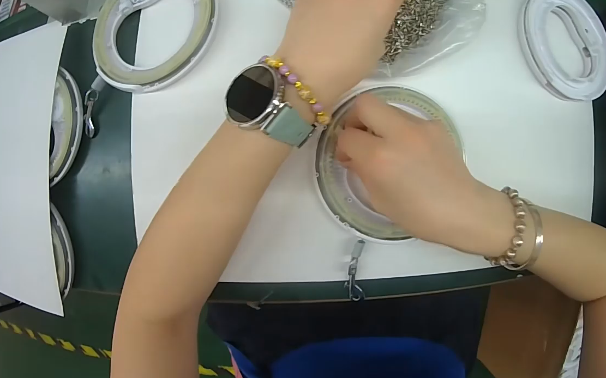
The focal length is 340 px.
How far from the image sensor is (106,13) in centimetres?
25.5

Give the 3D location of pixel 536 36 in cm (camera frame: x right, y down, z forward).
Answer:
(23.3, -15.6, 25.2)

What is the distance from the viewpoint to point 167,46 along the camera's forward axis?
281 millimetres

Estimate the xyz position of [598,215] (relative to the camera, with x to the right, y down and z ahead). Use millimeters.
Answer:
(345, 34, 279)

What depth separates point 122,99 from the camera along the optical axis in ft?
0.93

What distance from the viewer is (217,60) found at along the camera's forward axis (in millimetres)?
275

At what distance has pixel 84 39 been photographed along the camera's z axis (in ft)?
0.91

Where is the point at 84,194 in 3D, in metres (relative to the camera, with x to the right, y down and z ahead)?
(-0.227, 0.007, 0.292)

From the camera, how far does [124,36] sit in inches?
10.79

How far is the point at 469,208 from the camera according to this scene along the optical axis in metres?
0.19

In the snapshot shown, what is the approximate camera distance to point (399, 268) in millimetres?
286

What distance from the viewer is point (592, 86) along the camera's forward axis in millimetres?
255
